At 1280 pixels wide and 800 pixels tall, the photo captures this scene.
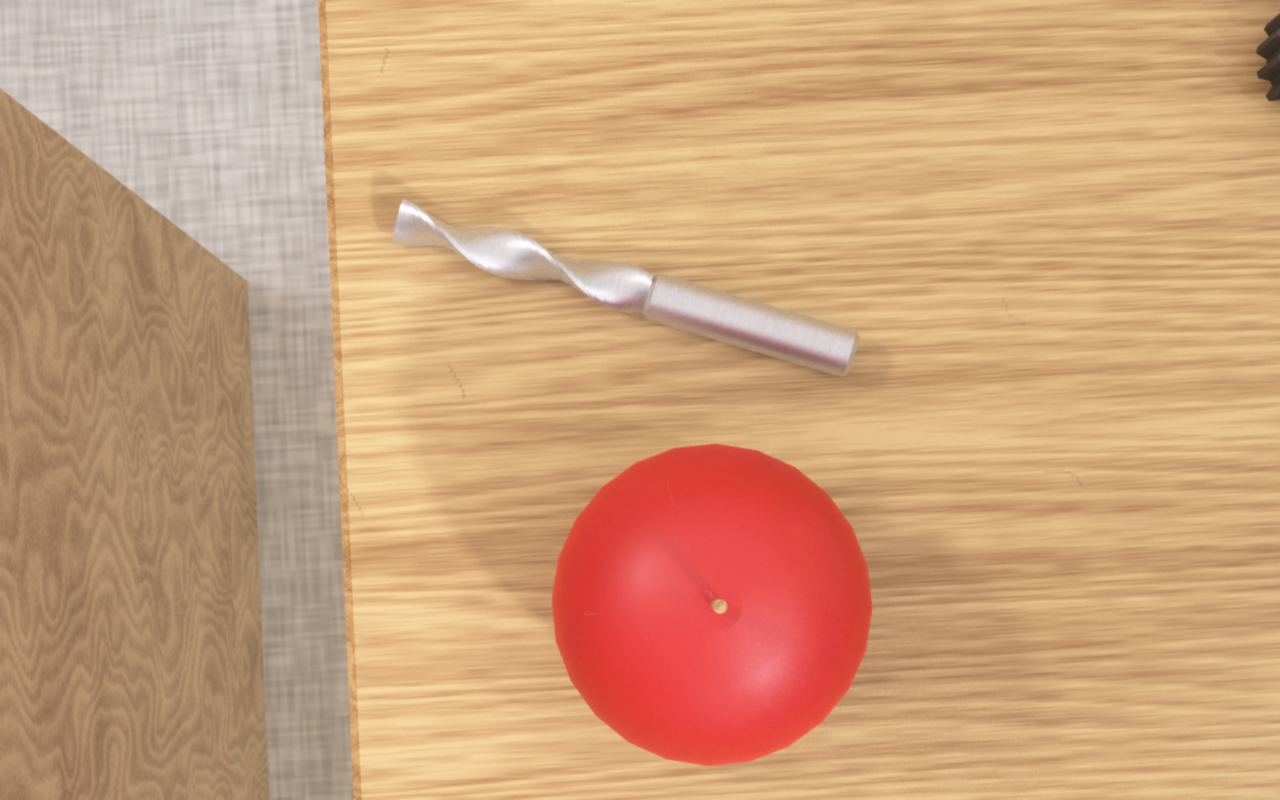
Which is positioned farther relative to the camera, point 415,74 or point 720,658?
point 415,74

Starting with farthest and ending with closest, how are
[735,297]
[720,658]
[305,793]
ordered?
1. [305,793]
2. [735,297]
3. [720,658]

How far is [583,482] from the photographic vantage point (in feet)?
1.48

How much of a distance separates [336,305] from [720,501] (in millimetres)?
107

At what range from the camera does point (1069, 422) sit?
17.81 inches

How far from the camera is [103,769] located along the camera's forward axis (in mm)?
944

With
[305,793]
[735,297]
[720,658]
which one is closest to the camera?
[720,658]

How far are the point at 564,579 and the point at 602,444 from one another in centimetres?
5.1

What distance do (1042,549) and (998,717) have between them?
37 millimetres

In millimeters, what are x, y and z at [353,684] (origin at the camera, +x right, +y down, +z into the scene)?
(-61, 61, 447)

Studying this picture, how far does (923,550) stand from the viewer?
45.0 centimetres

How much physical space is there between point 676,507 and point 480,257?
3.21 inches

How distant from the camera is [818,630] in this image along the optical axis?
1.296 ft

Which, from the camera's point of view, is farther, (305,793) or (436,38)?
(305,793)

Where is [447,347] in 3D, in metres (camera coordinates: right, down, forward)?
(-0.041, -0.011, 0.453)

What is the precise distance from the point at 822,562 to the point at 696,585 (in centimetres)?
2.5

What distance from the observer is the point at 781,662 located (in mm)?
393

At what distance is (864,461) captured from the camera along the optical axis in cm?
45.1

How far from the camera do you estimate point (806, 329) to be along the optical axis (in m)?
0.44

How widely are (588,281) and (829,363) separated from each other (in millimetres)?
54

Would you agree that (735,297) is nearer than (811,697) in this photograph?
No

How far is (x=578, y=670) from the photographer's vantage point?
0.41 m

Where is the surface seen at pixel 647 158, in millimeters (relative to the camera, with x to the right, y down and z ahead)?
(2, -52, 456)
